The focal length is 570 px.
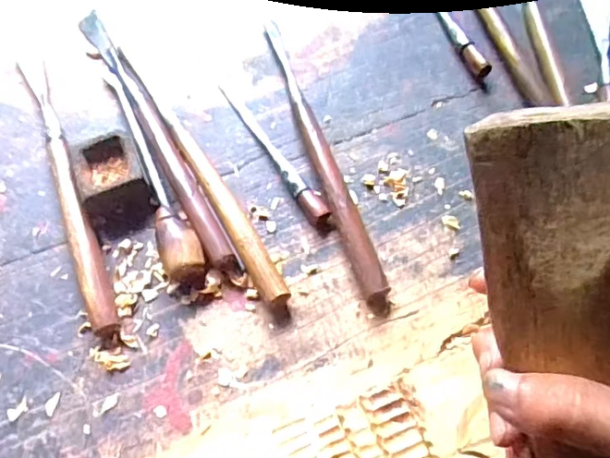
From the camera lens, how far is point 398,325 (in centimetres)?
37.9

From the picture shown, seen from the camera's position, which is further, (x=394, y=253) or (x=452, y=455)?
(x=394, y=253)

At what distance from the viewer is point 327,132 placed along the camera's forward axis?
44.6cm

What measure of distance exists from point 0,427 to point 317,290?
0.21m

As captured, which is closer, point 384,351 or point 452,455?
point 452,455

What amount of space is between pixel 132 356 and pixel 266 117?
0.21m

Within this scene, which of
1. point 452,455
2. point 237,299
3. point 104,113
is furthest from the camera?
point 104,113

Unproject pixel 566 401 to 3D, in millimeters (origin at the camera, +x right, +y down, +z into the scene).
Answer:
(91, 60, 200)

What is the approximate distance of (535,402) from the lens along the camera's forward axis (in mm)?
206

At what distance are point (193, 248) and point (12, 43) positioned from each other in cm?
26.2

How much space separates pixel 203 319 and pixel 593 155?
26.6cm

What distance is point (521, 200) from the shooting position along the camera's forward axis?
20.6cm

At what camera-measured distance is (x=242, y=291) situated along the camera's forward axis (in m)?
0.39

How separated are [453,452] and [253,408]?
0.12 metres

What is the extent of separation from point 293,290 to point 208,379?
0.264ft

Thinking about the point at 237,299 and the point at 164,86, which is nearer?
the point at 237,299

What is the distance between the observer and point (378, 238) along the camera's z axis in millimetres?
406

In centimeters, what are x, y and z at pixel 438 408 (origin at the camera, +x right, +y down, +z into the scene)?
(7.7, 10.3, 32.7)

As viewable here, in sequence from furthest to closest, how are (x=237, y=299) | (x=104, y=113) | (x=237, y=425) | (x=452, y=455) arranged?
(x=104, y=113) → (x=237, y=299) → (x=237, y=425) → (x=452, y=455)

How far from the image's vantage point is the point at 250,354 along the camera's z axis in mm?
370

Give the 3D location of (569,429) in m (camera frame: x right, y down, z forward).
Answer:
(0.092, 0.070, 0.198)

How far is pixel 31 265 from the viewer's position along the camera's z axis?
1.309ft

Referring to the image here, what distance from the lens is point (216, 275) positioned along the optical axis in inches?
15.35
